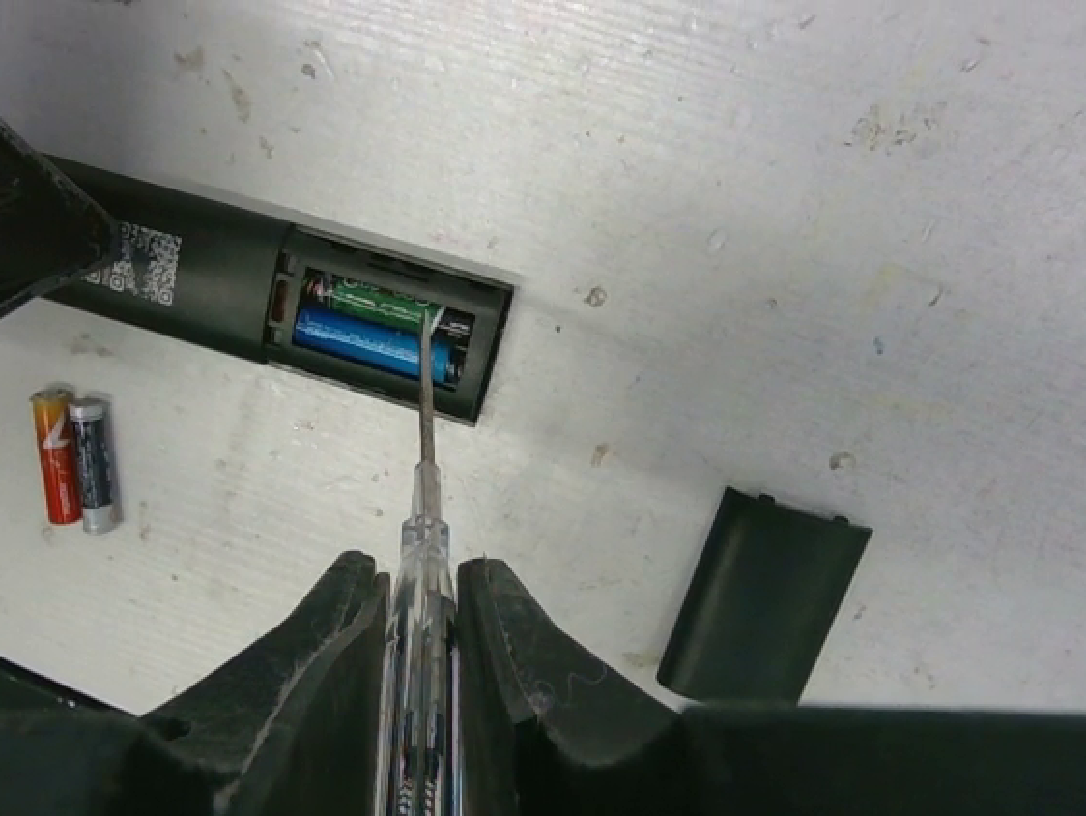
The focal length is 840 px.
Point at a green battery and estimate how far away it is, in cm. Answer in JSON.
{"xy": [342, 294], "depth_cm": 22.2}
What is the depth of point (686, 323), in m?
0.217
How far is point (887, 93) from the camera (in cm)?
19.2
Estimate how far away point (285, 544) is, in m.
0.264
